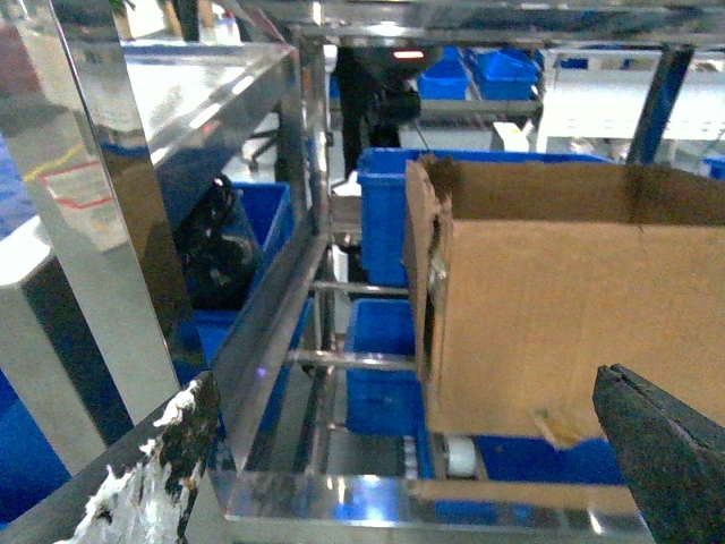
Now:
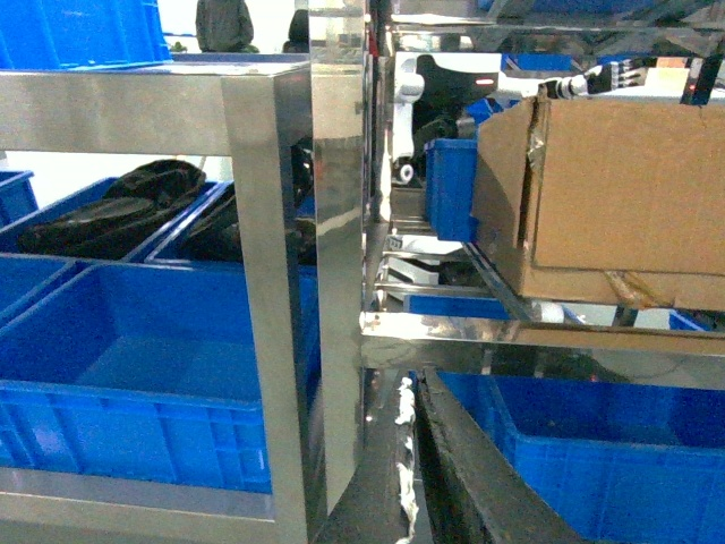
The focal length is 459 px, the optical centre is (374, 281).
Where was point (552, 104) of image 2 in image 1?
[455, 228]
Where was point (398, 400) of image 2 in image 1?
on the gripper
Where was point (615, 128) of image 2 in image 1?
[535, 256]
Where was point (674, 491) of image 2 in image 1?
out of view
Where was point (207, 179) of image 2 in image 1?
hidden
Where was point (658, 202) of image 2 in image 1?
[589, 338]
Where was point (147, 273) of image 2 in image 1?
hidden
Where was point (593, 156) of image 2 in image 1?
[507, 290]
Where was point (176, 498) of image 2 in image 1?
out of view
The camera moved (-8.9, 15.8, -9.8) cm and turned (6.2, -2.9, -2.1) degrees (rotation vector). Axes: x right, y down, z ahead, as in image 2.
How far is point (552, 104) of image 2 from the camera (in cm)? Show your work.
Match in image 1: (455, 228)
Lens distortion: small
Corrected for the turn = (455, 228) rotated by (-6.2, 2.9, 2.1) degrees = (480, 281)
Disparity in y = 281 - 104 = 177 px
Pixels from centre = 281 - 281 = 0 px
Depth = (focal length * move down - pixels from centre * move ahead) / disparity = (459 * 15.8 - 0 * (-9.8)) / 177 = (7252.2 - 0) / 177 = 7252.2 / 177 = 41.0 cm
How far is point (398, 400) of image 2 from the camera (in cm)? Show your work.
Match in image 1: it moves with the camera, so can't triangulate
Estimated depth: about 8.4 cm
